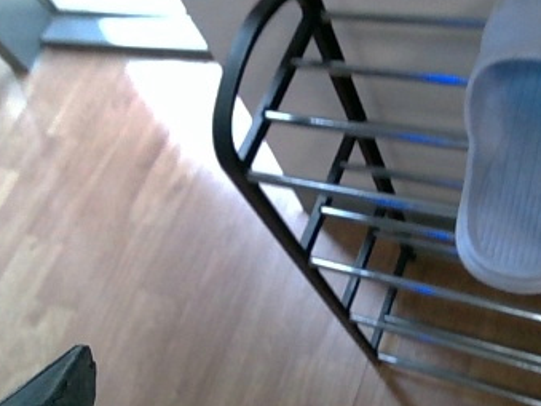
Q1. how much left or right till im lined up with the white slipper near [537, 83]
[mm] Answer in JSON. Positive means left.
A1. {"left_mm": -139}

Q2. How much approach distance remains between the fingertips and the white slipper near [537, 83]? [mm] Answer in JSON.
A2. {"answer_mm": 328}

